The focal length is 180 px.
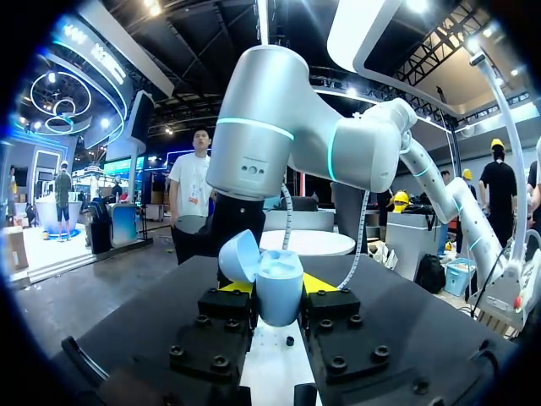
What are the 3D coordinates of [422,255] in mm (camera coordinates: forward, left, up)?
(1413, -1559, -520)

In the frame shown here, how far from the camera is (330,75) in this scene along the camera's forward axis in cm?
266.0

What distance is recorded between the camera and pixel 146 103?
2.17 metres

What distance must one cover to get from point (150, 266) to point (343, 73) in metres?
4.53

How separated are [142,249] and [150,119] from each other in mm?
2441

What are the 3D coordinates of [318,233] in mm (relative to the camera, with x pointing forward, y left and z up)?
(1225, -280, -188)

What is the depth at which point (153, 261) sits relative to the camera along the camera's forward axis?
1.99 m

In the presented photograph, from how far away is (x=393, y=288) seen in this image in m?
0.34

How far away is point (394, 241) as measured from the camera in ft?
5.81

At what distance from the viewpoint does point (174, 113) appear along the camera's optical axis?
15.981 feet

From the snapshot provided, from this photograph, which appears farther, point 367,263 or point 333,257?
point 333,257

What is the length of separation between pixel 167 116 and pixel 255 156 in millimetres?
6979

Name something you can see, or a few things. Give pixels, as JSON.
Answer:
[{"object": "case", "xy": [279, 277]}]

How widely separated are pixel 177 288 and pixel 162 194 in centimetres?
609.2

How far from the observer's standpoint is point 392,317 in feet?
0.75

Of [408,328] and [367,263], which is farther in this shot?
[367,263]

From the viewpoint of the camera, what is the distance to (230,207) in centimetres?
19.8

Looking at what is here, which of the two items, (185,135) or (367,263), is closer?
(367,263)
